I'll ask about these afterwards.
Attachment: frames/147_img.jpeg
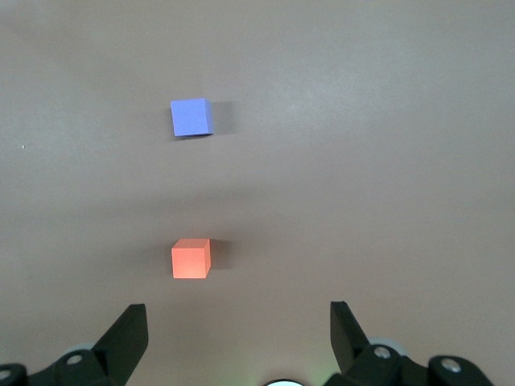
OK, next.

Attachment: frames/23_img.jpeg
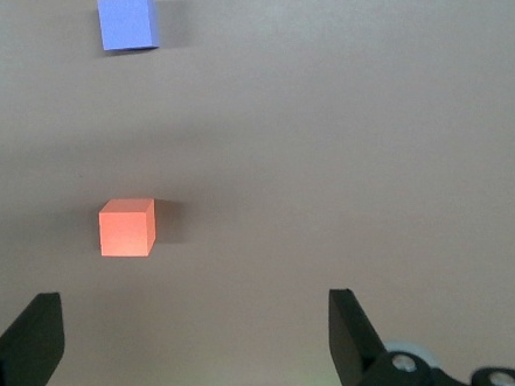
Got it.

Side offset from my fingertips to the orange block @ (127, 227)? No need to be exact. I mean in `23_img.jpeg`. Measured left/right from the fingertips, the orange block @ (127, 227) sits 11cm left.
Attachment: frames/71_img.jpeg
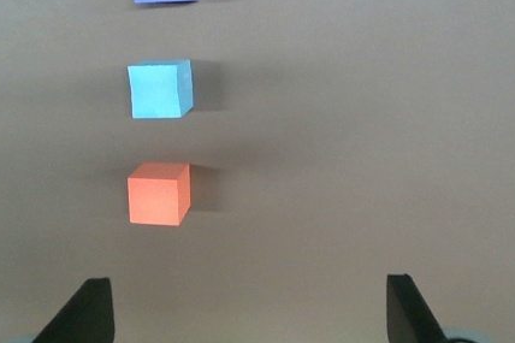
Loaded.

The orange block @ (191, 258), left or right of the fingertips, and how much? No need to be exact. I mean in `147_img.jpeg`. The horizontal offset in the image from the tool tip to the orange block @ (191, 258) is 11cm left.
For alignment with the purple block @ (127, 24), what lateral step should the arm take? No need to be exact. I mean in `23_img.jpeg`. The arm's lateral step to align the jaws with the purple block @ (127, 24) is 10cm left.
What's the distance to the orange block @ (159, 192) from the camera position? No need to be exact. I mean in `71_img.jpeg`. The camera's distance to the orange block @ (159, 192) comes out to 56cm.
